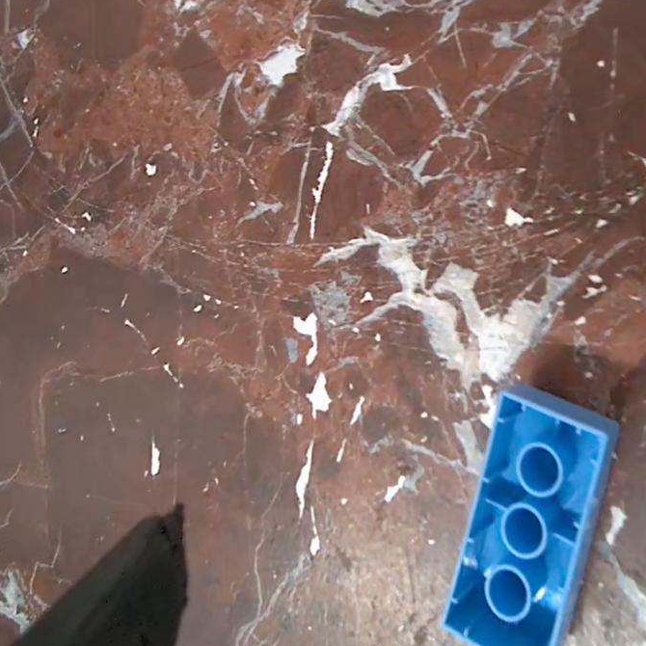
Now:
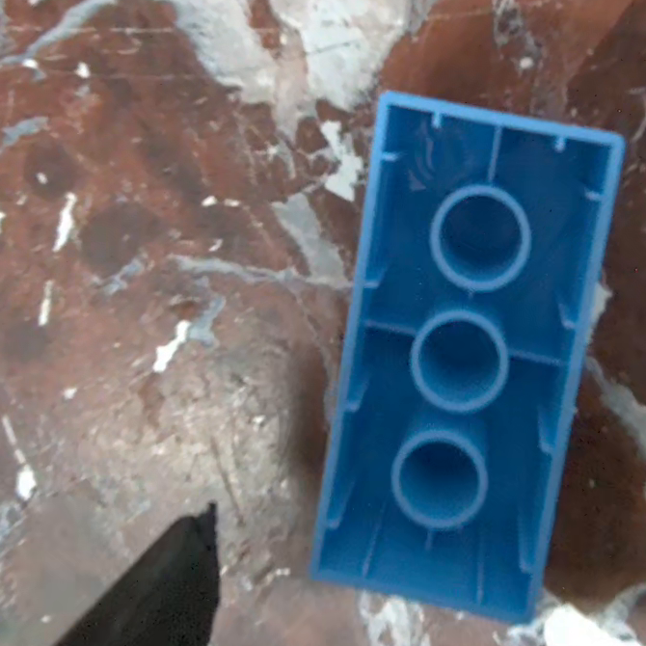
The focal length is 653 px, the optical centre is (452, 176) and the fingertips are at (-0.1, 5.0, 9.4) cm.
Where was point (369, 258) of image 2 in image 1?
[488, 467]
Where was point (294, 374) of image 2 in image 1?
[451, 520]
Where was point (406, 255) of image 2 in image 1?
[503, 470]
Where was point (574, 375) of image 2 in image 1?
[577, 552]
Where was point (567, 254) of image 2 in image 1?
[580, 488]
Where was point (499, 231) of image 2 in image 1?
[549, 469]
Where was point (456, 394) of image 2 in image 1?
[521, 549]
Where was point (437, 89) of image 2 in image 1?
[539, 381]
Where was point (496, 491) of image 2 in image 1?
[535, 606]
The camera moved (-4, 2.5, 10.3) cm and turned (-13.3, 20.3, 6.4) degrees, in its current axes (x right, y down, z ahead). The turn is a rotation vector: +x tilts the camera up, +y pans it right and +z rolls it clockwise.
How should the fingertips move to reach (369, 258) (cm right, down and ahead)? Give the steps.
Match in image 1: (488, 467)
Lens distortion: small
Corrected for the turn = (488, 467) rotated by (13.3, -20.3, -6.4) degrees = (280, 313)
Shift in x = 280 - 369 = -89 px
Pixels from centre = 280 - 452 = -172 px
Depth = (focal length * move right - pixels from centre * move ahead) / shift = (653 * (-4) - (-172) * 10.3) / (-89) = (-2612 - (-1771.6)) / (-89) = -840.4 / (-89) = 9.4 cm
Right of the camera = (x - centre x) * depth / focal length = (369 - 452) * 9.4 / 653 = -1.2 cm
Down from the camera = (y - centre y) * depth / focal length = (258 - 176) * 9.4 / 653 = 1.2 cm
From the fingertips = (right, down, depth) - fingertips = (-1.2, 1.2, 9.4) - (-0.1, 5.0, 9.4) = (-1.1, -3.8, 0.0) cm
Would the fingertips close on that exact spot? no
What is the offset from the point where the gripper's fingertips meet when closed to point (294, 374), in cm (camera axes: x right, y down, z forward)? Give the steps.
Match in image 1: (451, 520)
Lens distortion: small, but non-square pixels can throw off triangulation
Estimated depth ~ 11.3 cm
Right of the camera ~ -2.7 cm
Down from the camera ~ 3.2 cm
From the fingertips = (right, down, depth) - fingertips = (-2.7, 3.2, 11.3) - (-0.1, 5.0, 9.4) = (-2.6, -1.8, 1.9) cm
Would the fingertips close on that exact spot? no
